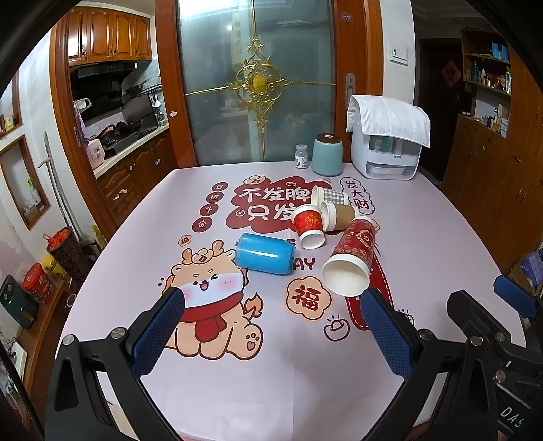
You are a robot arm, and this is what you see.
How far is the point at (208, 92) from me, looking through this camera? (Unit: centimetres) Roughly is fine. 69 centimetres or so.
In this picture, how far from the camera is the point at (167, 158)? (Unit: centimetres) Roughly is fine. 201 centimetres or so.
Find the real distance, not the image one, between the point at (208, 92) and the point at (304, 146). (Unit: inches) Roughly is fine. About 18 inches apart.
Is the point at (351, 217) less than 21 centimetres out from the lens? Nope
